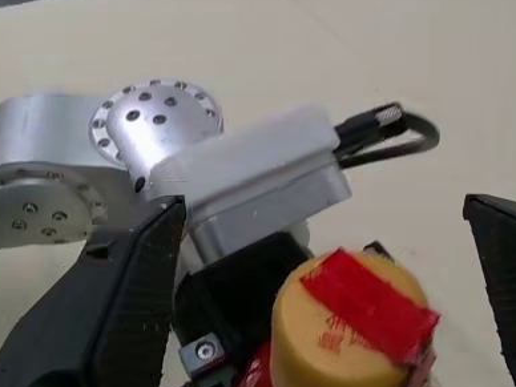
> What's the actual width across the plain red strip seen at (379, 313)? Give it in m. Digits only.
0.011
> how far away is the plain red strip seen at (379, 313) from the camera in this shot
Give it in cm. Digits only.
9.2
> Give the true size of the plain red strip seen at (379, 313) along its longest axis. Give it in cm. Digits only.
2.4
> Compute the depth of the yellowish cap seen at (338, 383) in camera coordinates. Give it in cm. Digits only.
8.6
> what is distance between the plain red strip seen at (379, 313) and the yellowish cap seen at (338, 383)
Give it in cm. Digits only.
1.4
